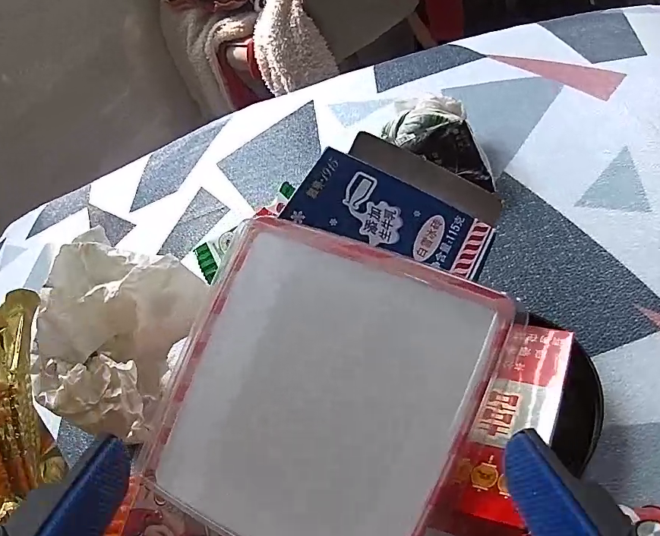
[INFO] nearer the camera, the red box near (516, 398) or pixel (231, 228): the red box near (516, 398)
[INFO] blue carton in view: yes
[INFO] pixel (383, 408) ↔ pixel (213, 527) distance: 0.07 m
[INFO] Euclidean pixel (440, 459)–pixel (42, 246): 0.52 m
